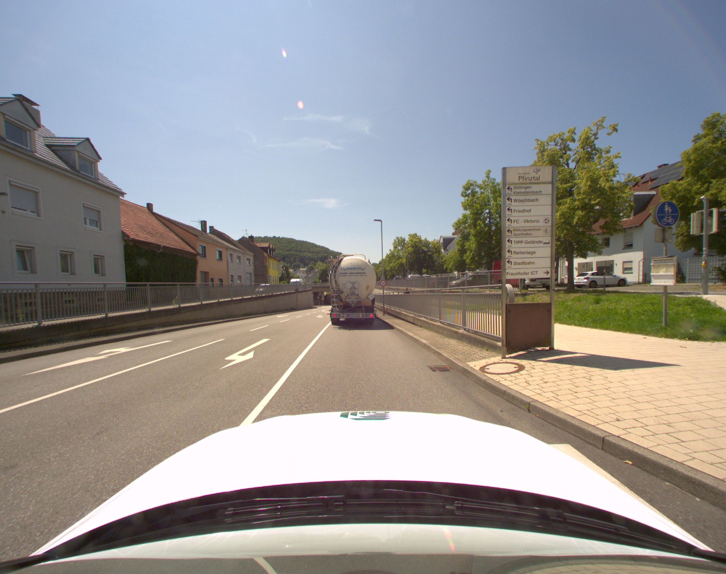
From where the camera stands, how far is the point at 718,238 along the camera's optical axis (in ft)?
57.7

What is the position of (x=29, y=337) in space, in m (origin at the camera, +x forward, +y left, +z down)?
(8.64, 9.67, 1.45)

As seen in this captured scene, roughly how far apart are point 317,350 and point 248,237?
63.6 meters

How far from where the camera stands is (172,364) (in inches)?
274

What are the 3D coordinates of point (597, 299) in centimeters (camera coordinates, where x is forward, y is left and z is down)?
(1188, -911, 50)

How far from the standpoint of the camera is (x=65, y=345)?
356 inches

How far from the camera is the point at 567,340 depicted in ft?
22.6

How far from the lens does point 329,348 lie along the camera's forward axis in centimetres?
913

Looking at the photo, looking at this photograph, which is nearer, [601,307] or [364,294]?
[601,307]

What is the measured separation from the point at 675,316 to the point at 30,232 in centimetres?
2538

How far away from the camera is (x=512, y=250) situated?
19.9 feet

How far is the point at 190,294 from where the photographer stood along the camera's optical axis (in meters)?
18.0

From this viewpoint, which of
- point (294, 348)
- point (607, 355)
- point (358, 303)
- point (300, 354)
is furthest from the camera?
point (358, 303)

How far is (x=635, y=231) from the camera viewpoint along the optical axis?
29275 millimetres

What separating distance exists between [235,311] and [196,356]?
58.2 ft

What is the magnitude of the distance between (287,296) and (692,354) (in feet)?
140

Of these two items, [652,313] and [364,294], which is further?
[364,294]

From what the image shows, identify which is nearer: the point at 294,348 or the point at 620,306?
the point at 294,348

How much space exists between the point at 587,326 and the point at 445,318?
4.08 m

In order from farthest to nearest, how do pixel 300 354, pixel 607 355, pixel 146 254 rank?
pixel 146 254
pixel 300 354
pixel 607 355

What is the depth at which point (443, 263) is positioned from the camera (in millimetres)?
69849

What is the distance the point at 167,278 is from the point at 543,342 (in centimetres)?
2869

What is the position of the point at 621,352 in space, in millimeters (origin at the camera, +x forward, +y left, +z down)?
(5536, -4706, 1188)
